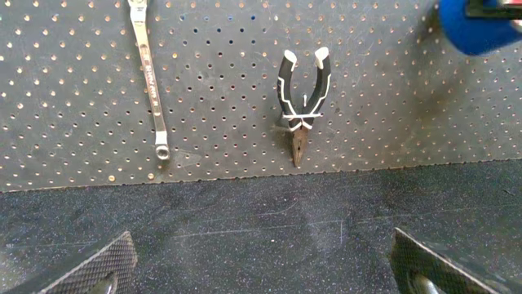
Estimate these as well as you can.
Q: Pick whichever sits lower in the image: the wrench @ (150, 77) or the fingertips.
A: the fingertips
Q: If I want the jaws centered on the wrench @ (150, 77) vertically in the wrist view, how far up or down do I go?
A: up by 0.5 in
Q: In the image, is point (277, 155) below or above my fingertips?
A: above
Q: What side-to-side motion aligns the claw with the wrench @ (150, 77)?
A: left by 5.0 in
